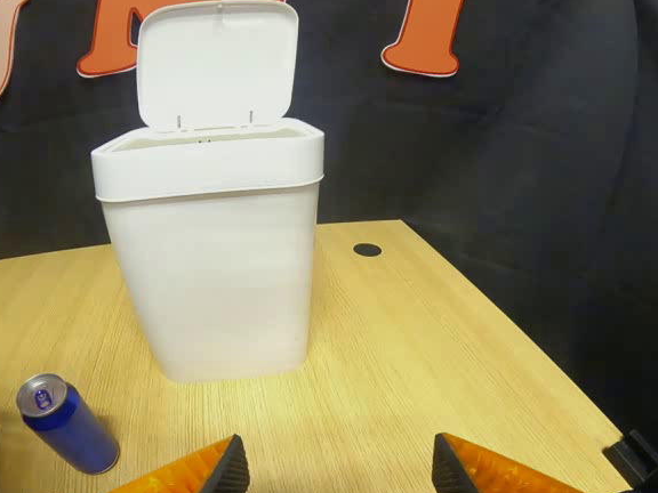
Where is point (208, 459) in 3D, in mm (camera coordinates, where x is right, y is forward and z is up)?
(-47, 112, -90)

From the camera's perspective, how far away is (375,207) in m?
0.764

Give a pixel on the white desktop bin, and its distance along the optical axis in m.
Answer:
[217,257], 0.288 m

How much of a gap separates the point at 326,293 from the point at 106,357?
329 millimetres

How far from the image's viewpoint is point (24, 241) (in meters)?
0.587

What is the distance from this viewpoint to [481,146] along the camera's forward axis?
28.11 inches

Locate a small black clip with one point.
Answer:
[635, 457]

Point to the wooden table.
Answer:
(355, 404)

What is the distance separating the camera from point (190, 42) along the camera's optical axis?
13.43 inches

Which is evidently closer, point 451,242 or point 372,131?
point 372,131

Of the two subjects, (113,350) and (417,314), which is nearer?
(113,350)

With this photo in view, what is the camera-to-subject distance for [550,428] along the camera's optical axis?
0.982ft

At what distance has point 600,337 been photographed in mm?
624

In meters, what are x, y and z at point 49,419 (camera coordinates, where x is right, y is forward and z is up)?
(-0.201, 0.175, -0.130)

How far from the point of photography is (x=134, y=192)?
238 millimetres

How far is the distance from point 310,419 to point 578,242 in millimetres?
661

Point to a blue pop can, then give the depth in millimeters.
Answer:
(66, 425), 186 millimeters

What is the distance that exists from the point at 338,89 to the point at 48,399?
620 millimetres

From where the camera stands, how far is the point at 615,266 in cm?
58.0

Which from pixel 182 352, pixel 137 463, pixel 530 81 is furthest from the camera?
pixel 530 81

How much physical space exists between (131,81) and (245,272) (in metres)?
0.443
